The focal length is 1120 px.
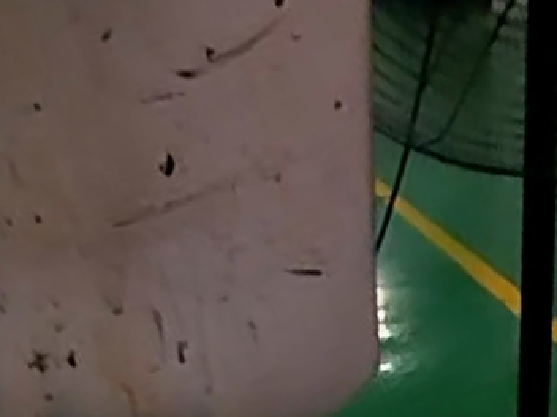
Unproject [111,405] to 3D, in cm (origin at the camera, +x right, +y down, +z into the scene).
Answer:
(-6.7, 7.9, 44.2)

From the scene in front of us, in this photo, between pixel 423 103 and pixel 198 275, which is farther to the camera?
pixel 423 103

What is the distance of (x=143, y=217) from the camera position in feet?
1.380

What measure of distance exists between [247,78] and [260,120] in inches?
0.66

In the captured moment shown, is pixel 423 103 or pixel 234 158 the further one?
pixel 423 103

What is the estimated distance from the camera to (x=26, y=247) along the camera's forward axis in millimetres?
415

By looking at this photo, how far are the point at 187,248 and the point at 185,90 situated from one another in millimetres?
62

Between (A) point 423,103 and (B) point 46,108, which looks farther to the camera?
(A) point 423,103

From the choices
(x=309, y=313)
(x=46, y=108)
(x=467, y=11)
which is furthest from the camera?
(x=467, y=11)

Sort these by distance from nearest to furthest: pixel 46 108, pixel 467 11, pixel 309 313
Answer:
1. pixel 46 108
2. pixel 309 313
3. pixel 467 11

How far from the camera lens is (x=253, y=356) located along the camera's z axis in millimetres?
446

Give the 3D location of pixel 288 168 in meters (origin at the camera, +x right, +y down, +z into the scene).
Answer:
(0.004, -0.015, 0.426)

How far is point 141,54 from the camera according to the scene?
15.87 inches

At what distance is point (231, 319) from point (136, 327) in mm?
38

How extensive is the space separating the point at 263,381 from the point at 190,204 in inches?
3.19

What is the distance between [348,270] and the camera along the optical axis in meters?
0.440

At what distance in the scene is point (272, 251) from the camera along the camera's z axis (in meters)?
0.434

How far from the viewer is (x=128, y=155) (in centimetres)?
41.2

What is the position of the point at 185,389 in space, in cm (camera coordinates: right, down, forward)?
(-3.7, 7.3, 44.6)

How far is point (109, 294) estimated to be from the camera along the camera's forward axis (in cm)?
42.8

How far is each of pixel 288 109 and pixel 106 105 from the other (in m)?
0.067

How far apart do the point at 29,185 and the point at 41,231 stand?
0.060ft

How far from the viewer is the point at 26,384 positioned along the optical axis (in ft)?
1.421
